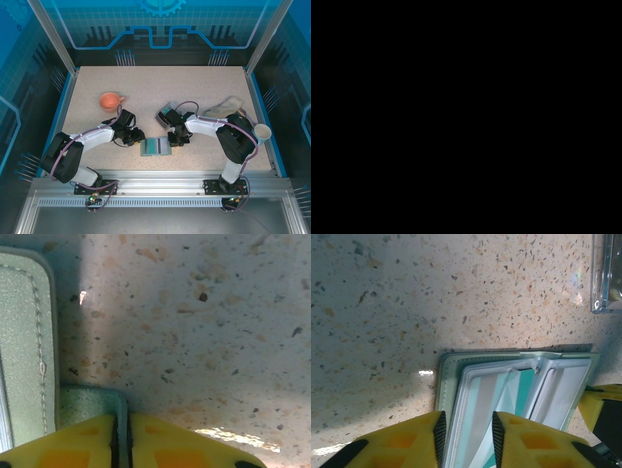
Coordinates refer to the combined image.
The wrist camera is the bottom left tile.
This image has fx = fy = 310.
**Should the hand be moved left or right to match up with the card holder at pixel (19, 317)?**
left

